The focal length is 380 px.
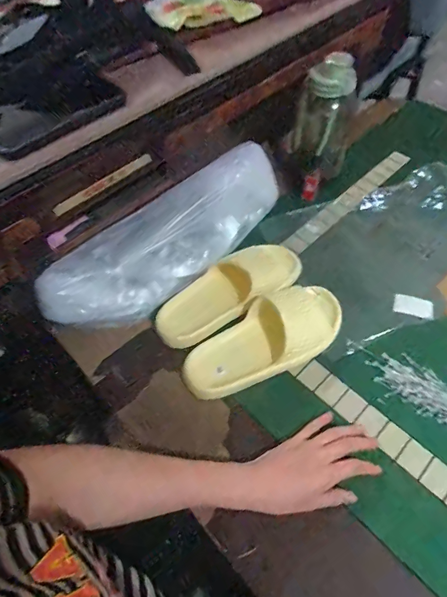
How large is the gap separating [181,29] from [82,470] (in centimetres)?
59.3

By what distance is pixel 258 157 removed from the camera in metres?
0.62

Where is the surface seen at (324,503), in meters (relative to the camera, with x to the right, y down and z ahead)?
(0.114, 0.229, 0.422)

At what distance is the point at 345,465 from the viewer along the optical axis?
43.2 centimetres

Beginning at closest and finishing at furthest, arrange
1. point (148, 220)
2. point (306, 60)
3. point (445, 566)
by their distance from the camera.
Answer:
point (445, 566) < point (148, 220) < point (306, 60)

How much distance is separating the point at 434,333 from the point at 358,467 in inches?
9.67

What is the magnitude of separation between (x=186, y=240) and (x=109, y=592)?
0.45 meters

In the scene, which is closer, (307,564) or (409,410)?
(307,564)

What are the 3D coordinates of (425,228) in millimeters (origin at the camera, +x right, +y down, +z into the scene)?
(367, -128, 687)

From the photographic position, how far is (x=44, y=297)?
517mm

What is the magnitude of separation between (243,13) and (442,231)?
0.50 meters

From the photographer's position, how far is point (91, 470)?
386mm

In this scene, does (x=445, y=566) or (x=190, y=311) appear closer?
(x=445, y=566)

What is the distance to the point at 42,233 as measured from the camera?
467 mm

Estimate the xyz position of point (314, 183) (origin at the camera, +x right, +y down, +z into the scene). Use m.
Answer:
(0.172, -0.216, 0.709)

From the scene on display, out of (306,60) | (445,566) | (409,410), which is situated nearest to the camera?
(445,566)

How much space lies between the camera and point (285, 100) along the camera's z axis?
0.66 meters

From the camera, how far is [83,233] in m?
0.51

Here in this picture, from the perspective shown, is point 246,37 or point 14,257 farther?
point 246,37

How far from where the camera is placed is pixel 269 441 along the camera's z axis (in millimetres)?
487

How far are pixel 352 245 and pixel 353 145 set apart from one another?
27.2 centimetres

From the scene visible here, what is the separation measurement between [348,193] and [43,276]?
569mm

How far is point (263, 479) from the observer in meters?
0.43
